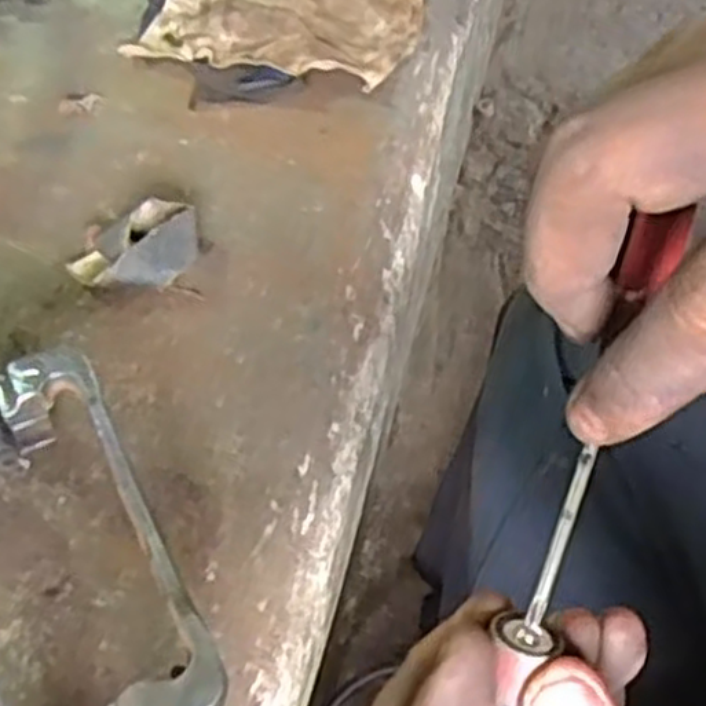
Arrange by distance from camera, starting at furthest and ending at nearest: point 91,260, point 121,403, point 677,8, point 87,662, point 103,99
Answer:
point 677,8, point 103,99, point 91,260, point 121,403, point 87,662

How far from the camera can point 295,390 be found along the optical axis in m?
0.408

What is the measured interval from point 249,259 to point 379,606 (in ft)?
0.787

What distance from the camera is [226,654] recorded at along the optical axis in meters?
0.345

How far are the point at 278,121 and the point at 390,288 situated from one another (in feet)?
0.374

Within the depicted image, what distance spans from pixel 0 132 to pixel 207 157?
4.63 inches

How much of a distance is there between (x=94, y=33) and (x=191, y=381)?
10.76 inches

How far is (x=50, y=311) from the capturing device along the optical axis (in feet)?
1.457

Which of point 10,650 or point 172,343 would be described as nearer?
point 10,650

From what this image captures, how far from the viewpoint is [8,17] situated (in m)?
0.594

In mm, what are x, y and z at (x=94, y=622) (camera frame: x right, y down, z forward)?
(-90, 94, 352)

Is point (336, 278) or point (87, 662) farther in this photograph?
point (336, 278)

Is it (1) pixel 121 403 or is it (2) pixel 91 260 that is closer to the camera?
(1) pixel 121 403

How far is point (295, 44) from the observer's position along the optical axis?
0.537 metres

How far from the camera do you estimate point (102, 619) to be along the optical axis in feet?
1.157

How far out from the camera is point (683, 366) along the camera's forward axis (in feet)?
0.534

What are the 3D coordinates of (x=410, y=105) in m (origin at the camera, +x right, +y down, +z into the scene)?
(0.032, -0.137, 0.524)

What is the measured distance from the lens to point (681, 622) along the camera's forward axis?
405mm

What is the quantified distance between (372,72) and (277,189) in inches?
3.68

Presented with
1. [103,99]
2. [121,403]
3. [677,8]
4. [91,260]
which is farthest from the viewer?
[677,8]

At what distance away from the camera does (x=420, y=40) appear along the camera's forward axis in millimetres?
547

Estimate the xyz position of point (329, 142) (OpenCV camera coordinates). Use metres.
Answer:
(-0.012, -0.110, 0.498)

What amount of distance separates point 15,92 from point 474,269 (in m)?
0.360
